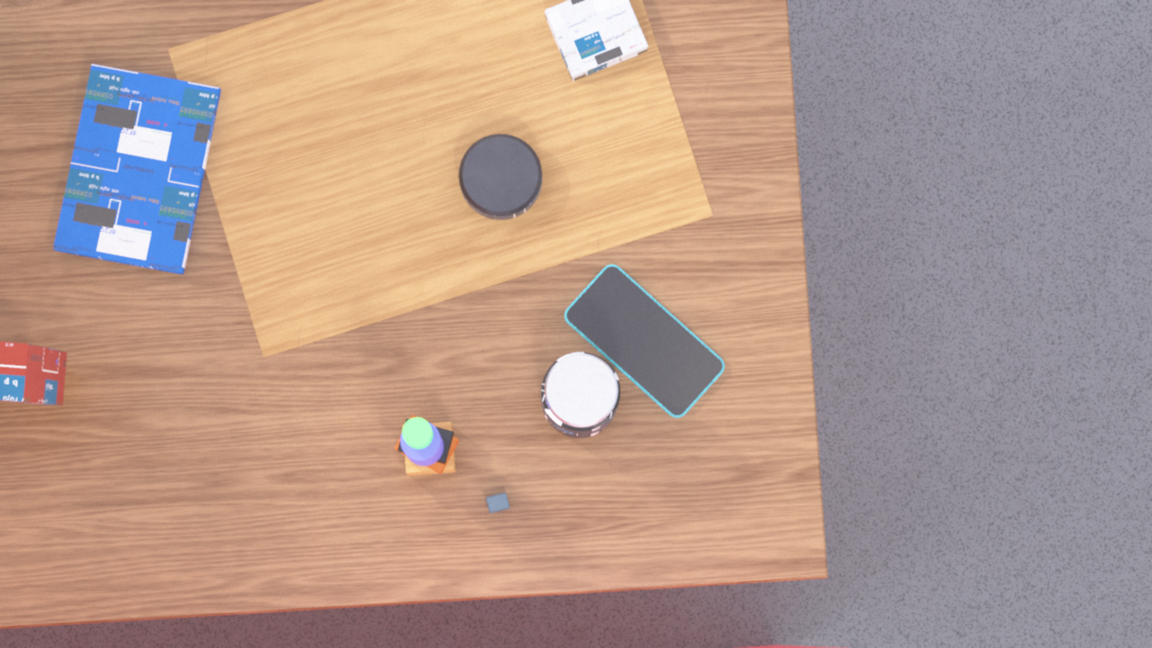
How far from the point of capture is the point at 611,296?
2.886m

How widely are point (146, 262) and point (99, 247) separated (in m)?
0.050

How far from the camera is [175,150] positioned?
2.891m

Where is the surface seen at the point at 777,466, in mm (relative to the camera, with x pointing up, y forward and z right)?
(-145, 2878, 205)

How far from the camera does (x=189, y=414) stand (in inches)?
113.23

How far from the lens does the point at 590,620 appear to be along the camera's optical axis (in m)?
3.664

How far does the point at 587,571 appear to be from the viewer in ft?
9.395

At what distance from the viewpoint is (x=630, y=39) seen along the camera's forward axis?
289.3 cm

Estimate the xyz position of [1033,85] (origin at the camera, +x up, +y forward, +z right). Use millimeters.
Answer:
(317, 3748, 607)

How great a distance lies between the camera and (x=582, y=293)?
2887 millimetres

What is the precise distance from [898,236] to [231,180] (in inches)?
44.57

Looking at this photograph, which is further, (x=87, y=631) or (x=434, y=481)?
(x=87, y=631)

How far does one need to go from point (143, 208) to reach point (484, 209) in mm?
348

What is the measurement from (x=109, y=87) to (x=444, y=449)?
0.522 metres

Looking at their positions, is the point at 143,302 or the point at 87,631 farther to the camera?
the point at 87,631

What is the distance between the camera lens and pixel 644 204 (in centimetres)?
290.4
